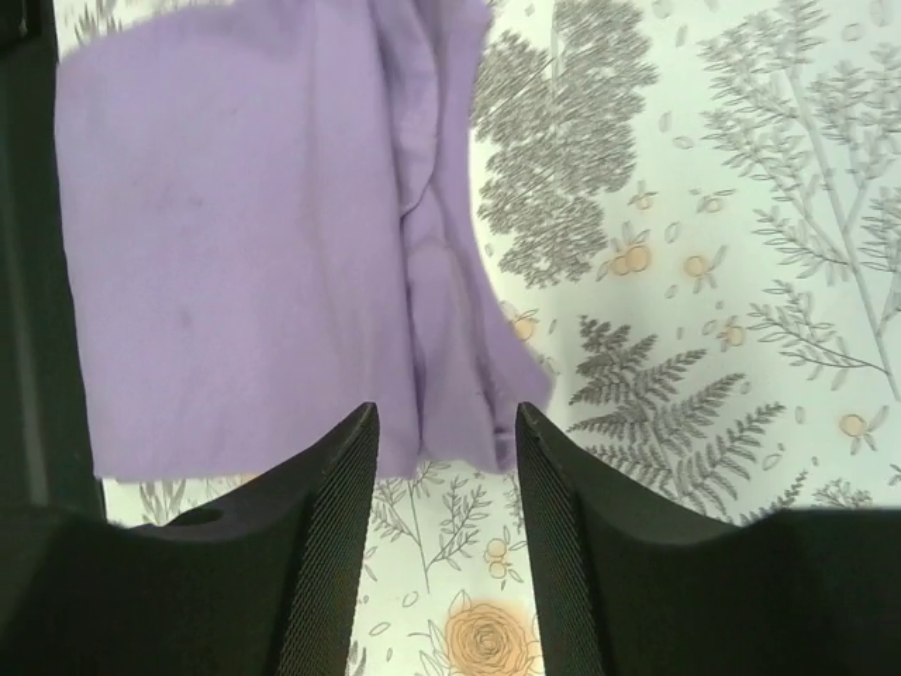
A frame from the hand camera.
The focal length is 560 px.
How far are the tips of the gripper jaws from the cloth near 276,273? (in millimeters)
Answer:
164 millimeters
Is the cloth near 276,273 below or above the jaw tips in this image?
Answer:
above
